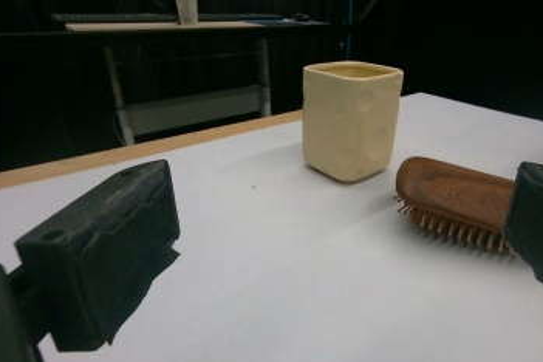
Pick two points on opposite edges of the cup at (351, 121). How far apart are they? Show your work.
Real span ≈ 9.5 cm
Opposite edges: (304, 120), (395, 122)
Apparent span = √((395 − 304)² + (122 − 120)²) = 91 px
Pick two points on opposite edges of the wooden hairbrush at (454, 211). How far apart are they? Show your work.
Real span ≈ 6.1 cm
Opposite edges: (447, 239), (467, 169)
Apparent span = √((467 − 447)² + (239 − 169)²) = 73 px
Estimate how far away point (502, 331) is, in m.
0.20
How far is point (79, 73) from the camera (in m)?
1.38
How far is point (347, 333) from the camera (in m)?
0.20
